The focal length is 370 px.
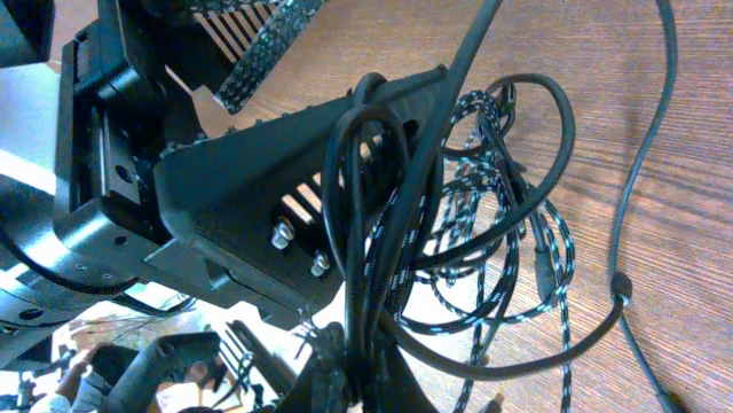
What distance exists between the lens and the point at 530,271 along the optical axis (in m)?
0.266

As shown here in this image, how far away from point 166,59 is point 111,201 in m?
0.097

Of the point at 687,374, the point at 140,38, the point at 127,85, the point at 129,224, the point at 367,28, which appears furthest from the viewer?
the point at 367,28

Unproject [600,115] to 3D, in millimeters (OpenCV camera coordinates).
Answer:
(151, -57, 235)

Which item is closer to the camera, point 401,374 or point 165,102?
point 401,374

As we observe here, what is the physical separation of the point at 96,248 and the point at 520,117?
26.8cm

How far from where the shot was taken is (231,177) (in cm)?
7.6

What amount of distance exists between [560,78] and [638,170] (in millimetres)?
79

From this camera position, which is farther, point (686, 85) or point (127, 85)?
point (686, 85)

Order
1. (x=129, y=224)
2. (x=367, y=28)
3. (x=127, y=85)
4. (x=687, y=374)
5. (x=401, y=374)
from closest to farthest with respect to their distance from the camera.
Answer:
(x=401, y=374) < (x=129, y=224) < (x=127, y=85) < (x=687, y=374) < (x=367, y=28)

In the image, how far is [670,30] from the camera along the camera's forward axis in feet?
0.693

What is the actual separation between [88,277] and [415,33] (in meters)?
0.320

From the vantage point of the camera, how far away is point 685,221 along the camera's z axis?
205 mm

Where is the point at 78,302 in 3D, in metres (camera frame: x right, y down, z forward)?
(-0.099, 0.034, 0.128)

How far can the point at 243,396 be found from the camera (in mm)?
518

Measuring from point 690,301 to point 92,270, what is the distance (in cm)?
28.2

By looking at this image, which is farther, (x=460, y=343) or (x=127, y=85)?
(x=460, y=343)

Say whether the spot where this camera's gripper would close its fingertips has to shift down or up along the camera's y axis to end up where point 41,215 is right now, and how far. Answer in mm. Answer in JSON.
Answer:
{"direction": "up", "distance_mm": 32}

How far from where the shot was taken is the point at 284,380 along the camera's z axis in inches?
19.08

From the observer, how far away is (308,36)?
0.467 meters

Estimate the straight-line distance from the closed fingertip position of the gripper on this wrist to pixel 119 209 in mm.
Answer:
68

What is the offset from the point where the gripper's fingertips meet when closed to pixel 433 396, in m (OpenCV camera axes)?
(0.061, 0.131, 0.227)

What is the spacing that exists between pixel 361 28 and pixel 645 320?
1.170ft

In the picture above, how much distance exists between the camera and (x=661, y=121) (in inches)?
8.39

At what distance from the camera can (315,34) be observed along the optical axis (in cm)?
45.5

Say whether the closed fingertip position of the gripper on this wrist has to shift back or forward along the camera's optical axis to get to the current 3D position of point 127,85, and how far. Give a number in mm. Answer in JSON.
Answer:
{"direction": "forward", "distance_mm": 22}

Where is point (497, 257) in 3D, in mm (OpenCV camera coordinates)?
(102, 39, 282)
